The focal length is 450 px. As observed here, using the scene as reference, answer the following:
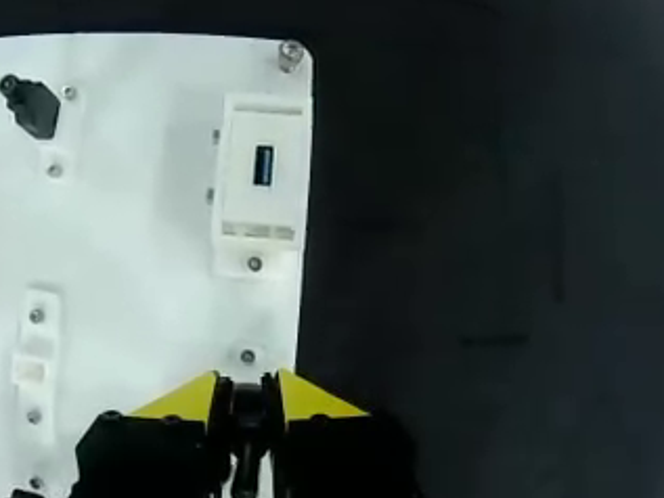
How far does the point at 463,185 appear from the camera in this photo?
0.172 meters

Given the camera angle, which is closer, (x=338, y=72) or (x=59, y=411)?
(x=59, y=411)

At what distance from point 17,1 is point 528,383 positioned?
0.944 feet

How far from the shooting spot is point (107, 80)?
0.145m

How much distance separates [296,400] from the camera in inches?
3.64

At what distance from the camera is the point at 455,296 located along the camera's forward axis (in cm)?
16.7

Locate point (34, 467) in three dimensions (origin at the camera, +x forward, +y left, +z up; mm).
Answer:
(127, 109, -88)

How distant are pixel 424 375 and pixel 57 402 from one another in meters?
0.136

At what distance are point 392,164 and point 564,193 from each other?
8.5 cm

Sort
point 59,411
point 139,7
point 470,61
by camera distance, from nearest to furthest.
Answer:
1. point 59,411
2. point 139,7
3. point 470,61

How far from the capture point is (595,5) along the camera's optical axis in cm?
20.1

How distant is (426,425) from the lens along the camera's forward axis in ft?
0.529

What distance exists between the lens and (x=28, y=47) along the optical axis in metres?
0.139

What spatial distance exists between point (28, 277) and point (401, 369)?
0.142 meters

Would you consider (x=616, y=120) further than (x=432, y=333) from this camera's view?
Yes

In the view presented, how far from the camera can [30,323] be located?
13.2 cm

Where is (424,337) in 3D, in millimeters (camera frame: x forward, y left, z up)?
(163, -35, -34)

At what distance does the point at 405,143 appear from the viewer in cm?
16.9

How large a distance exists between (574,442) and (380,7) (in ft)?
0.716

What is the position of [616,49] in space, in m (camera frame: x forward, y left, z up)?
(0.200, -0.171, 0.110)

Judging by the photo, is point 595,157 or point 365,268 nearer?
point 365,268

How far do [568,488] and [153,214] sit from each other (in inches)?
8.81

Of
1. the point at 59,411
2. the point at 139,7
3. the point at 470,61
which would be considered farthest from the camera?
the point at 470,61
